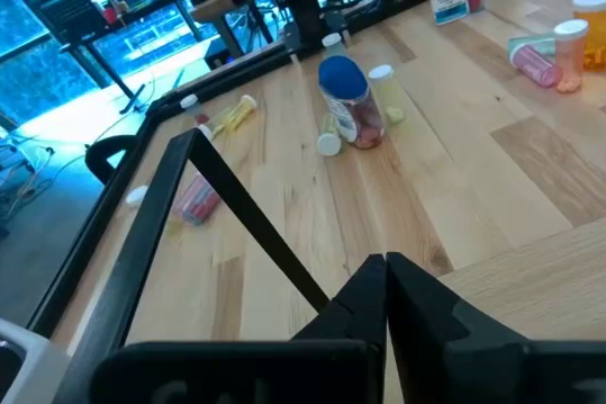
[request] Which piece, right or left, would the small pale yellow bottle at (385,84) land in if the picture were sliced top to bottom at a point between the white cap at (572,28) and the small pale yellow bottle at (385,84)?
[reply] left
[request] Looking at this photo's reflection in a mirror, which side of the picture is the white cap at (572,28) on, right or left?
[reply] left
